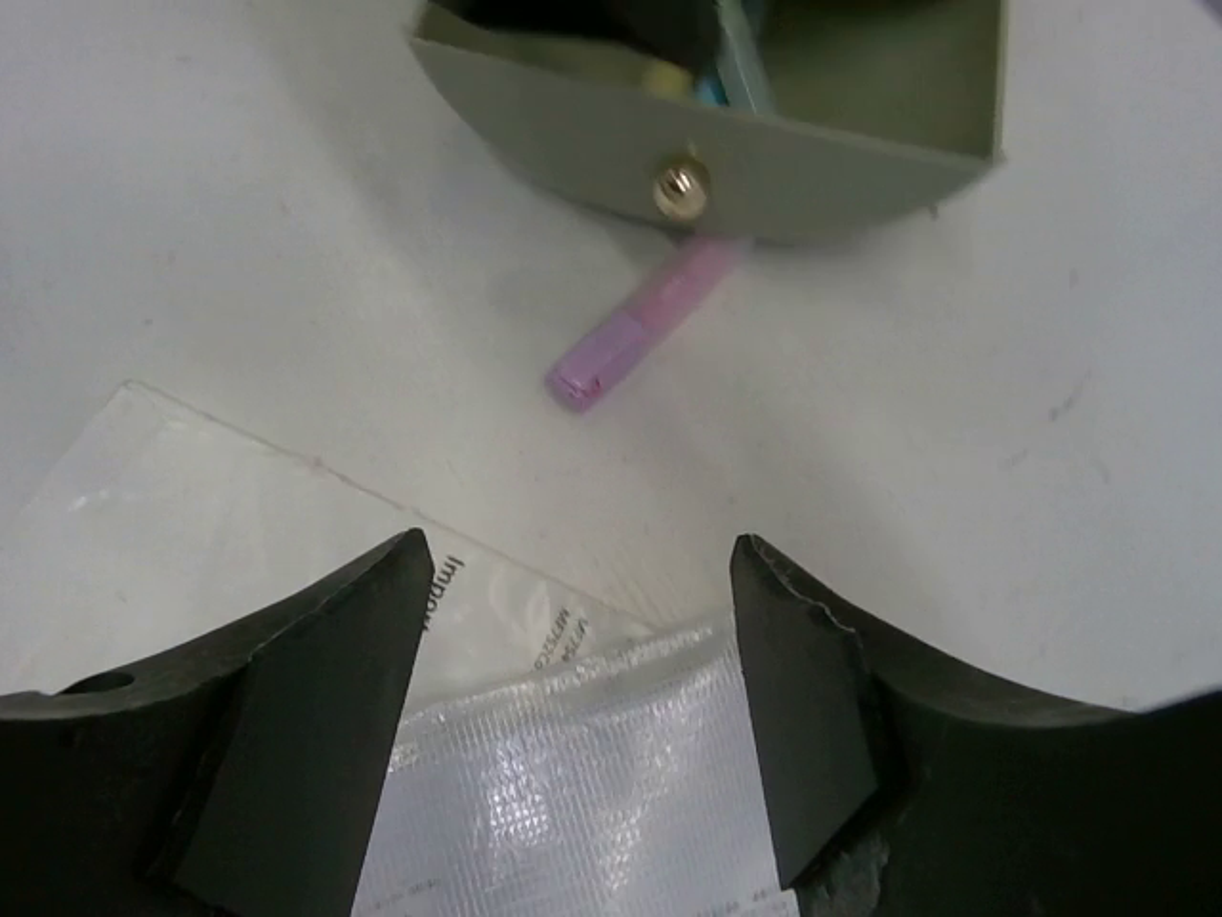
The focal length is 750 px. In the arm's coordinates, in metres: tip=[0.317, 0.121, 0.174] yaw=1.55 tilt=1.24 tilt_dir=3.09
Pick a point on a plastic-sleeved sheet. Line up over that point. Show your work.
Plastic-sleeved sheet: pixel (535, 765)
Going straight down, the gripper lands at: (563, 643)
Offset right in the image ≈ -0.009 m
Offset up in the image ≈ -0.044 m
Image right, in the arm's axes = (cos(yaw), sin(yaw)) = (cos(1.55), sin(1.55)) = (0.021, 1.000)
Image up, in the arm's axes = (-sin(yaw), cos(yaw)) = (-1.000, 0.021)
Move = offset right × image right + offset up × image up = -0.009 × (0.021, 1.000) + (-0.044) × (-1.000, 0.021) = (0.044, -0.010) m
Target = tip + move = (0.317, 0.121) + (0.044, -0.010) = (0.361, 0.111) m
Distance to move = √(0.044² + (-0.010)²) = 0.045 m
Lined up before moving (within 0.02 m)? 0.045 ≥ 0.02, so no
